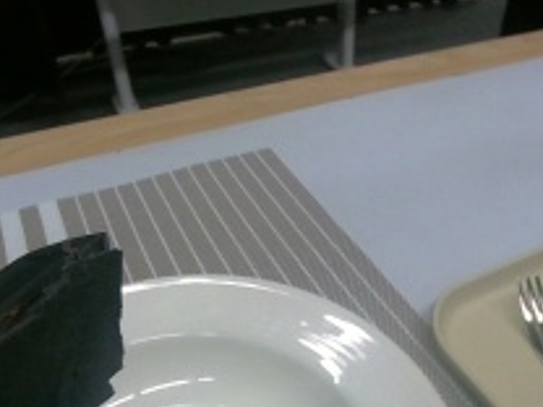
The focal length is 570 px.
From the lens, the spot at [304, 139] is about 44.0 cm away.
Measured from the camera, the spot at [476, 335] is 27.4 cm away.
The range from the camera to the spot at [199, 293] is 26.7 cm.
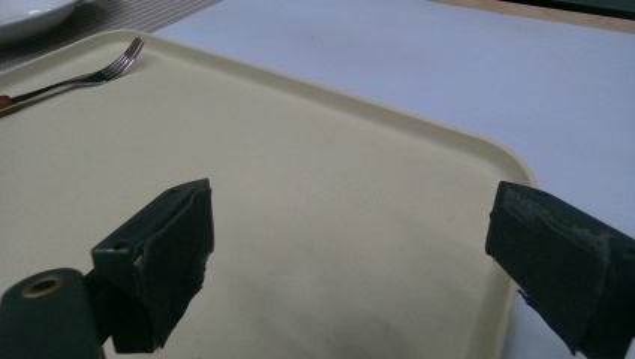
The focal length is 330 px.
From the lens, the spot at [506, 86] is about 24.3 cm away.
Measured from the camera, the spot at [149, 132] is 21.8 cm away.
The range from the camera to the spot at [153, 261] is 6.1 cm.
